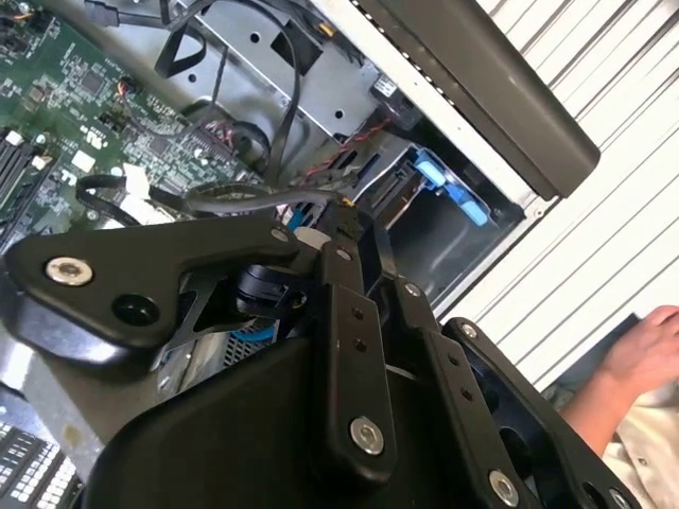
**Tell me if pixel (574, 385) is farther away than pixel (450, 107).**
Yes

**the camera and pixel (490, 189) less than 10 centimetres apart?**
No

**I'd like the distance from the camera to pixel (529, 92). (Unit: cm) Roughly is fine. Don't use digits.**
Nineteen centimetres

**Find which of pixel (126, 360) and pixel (50, 169) lies farther from the camera.**
Pixel (50, 169)

**Is pixel (275, 418) at less than 10 centimetres from the camera?**
Yes

